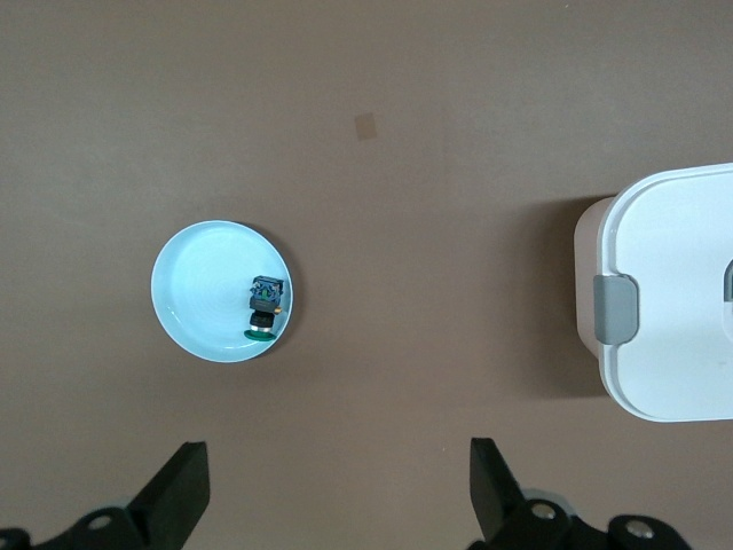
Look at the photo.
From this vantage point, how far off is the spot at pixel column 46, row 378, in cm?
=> 62.2 cm.
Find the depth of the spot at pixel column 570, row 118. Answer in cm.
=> 52.6 cm.
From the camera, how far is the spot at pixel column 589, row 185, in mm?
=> 537 mm.
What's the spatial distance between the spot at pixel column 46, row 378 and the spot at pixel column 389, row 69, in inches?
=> 24.7 in.
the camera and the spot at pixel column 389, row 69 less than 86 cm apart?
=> Yes.
